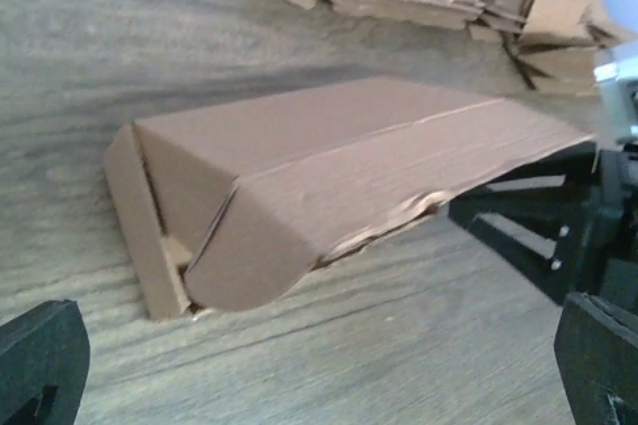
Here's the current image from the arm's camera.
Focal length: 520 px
What is the depth gap between the gripper fingertips and the paper box at pixel 239,196, along the approach direction only?
[A] 66.3 cm
[B] 32.2 cm
[C] 15.6 cm
[D] 7.6 cm

D

Compared with the jaws, is the paper box at pixel 239,196 on the left or the right?
[A] right
[B] left

B

